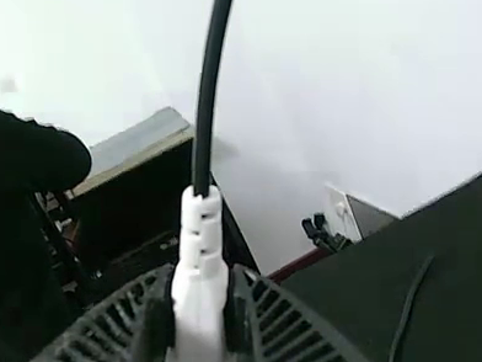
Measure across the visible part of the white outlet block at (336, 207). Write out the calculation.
Actual span ~ 14.5 cm
Opposite edges: (327, 183), (347, 236)
Apparent span = sqrt((347 - 327)**2 + (236 - 183)**2) = 57 px
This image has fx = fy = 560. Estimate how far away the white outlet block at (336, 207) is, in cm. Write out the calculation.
Depth = focal length * actual span / apparent span = 560 * 14.5 / 57 = 142.5 cm
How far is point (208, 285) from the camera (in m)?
0.12
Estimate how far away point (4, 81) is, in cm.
150.5
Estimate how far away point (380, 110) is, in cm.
98.3
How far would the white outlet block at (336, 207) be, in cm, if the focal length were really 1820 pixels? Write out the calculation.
Depth = focal length * actual span / apparent span = 1820 * 14.5 / 57 = 463.0 cm
